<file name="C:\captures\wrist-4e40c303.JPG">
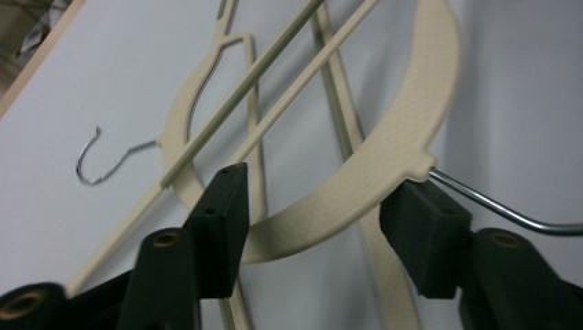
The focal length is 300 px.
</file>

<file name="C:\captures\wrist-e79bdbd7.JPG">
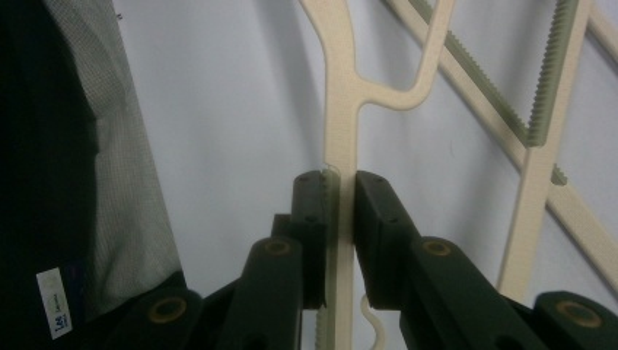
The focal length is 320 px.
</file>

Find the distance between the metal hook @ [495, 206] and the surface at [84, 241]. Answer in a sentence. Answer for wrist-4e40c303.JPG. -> The distance of the metal hook @ [495, 206] from the surface at [84, 241] is about 23.6 centimeters.
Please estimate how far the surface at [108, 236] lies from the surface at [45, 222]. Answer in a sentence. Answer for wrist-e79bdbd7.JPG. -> The straight-line distance between the surface at [108, 236] and the surface at [45, 222] is 4.2 centimeters.
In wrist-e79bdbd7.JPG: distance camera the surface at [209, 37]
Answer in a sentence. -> Along the camera's viewing axis, the surface at [209, 37] is 15.4 centimeters out.
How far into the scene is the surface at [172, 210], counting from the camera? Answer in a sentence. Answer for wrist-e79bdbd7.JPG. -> The range from the camera to the surface at [172, 210] is 16.1 centimeters.
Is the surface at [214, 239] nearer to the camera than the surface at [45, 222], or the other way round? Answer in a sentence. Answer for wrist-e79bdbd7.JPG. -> Checking the surface at [45, 222] against the surface at [214, 239], the one with less depth is the surface at [214, 239].
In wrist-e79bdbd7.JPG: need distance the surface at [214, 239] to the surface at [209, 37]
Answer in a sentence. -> The surface at [214, 239] and the surface at [209, 37] are 10.0 centimeters apart.
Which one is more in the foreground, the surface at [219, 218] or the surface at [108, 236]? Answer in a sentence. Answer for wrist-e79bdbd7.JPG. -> Of the surface at [219, 218] and the surface at [108, 236], the lower depth value goes to the surface at [219, 218].
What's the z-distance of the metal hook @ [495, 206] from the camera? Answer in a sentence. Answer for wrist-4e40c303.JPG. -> The distance between the lens and the metal hook @ [495, 206] is 12.5 centimeters.
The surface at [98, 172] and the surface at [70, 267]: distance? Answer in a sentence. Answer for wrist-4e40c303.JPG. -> The straight-line distance between the surface at [98, 172] and the surface at [70, 267] is 6.7 centimeters.
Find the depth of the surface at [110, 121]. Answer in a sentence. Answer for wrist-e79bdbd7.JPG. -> Seen from the camera, the surface at [110, 121] lies at a depth of 24.3 centimeters.
